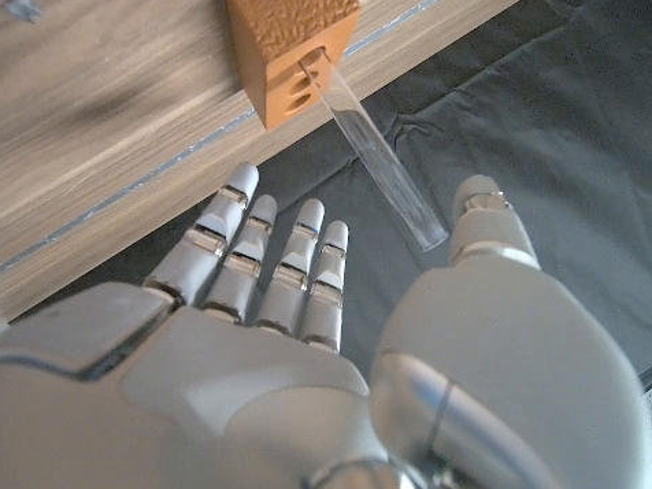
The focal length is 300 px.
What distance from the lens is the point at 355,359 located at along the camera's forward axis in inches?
24.91

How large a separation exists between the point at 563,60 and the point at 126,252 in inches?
35.72

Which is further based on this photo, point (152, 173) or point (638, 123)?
point (638, 123)

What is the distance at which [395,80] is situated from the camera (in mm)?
588

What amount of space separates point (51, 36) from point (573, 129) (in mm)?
830

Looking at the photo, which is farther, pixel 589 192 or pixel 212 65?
pixel 589 192

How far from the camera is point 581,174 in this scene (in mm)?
674

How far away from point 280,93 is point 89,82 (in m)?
0.095

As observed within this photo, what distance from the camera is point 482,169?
63.6 centimetres

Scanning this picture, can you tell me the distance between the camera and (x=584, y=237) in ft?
2.267

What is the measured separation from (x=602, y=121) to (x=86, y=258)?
976mm

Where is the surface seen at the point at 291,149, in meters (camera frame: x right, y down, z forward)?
(-0.067, -0.161, 0.566)

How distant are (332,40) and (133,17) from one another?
9.1 cm

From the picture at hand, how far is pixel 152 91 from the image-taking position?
17.5cm

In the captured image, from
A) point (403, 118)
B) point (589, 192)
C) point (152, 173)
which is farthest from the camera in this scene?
point (589, 192)

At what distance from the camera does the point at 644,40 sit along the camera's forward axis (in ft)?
2.198

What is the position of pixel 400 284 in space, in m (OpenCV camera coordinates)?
(0.151, 0.076, 0.632)

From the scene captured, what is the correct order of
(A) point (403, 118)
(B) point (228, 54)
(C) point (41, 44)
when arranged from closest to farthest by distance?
(C) point (41, 44) < (B) point (228, 54) < (A) point (403, 118)

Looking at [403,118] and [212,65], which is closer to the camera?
[212,65]

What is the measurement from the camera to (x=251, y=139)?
1.241 ft

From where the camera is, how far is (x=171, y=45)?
15.3cm

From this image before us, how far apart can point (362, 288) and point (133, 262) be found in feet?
1.429

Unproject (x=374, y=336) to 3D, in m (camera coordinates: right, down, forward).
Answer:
(0.099, 0.177, 0.634)
